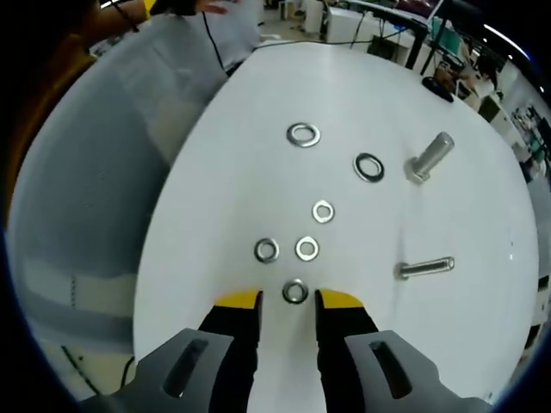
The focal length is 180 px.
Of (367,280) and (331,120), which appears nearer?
(367,280)

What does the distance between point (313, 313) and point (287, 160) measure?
0.441ft

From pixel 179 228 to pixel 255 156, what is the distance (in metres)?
0.099

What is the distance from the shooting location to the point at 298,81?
0.740 feet

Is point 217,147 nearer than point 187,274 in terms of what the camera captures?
No

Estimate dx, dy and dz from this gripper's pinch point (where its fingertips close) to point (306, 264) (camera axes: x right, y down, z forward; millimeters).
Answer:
(15, -21, 8)

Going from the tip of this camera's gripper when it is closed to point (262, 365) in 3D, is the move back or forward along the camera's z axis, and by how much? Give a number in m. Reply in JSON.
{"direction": "back", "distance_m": 0.022}

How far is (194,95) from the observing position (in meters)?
0.212

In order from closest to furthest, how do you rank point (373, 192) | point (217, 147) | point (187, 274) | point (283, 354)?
1. point (283, 354)
2. point (187, 274)
3. point (373, 192)
4. point (217, 147)

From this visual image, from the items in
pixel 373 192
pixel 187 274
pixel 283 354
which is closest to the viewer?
pixel 283 354

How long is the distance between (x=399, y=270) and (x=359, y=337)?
0.097 metres

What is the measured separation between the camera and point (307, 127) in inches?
7.23

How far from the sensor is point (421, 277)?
0.405 ft

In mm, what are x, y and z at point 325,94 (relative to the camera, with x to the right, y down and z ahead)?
(61, -161, 211)

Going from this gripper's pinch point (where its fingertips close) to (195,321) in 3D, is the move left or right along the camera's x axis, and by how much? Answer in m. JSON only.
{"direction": "left", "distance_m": 0.074}

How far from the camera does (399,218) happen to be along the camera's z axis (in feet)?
0.475

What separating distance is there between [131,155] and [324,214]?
0.710ft

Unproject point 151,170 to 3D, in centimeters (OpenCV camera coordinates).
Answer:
(-15.5, -4.7, 17.4)

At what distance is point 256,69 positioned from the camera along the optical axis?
248mm

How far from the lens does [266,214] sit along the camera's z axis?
14.8cm

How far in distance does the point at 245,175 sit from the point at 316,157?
0.069 meters

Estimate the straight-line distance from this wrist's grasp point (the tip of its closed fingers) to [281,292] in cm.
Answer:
0.4

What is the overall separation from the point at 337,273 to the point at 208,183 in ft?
0.449

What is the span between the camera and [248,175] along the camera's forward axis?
0.163 meters

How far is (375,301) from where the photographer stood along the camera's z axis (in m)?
0.120

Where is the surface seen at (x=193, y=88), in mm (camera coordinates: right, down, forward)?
(-133, -186, 208)

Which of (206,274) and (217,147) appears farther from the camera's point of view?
(217,147)
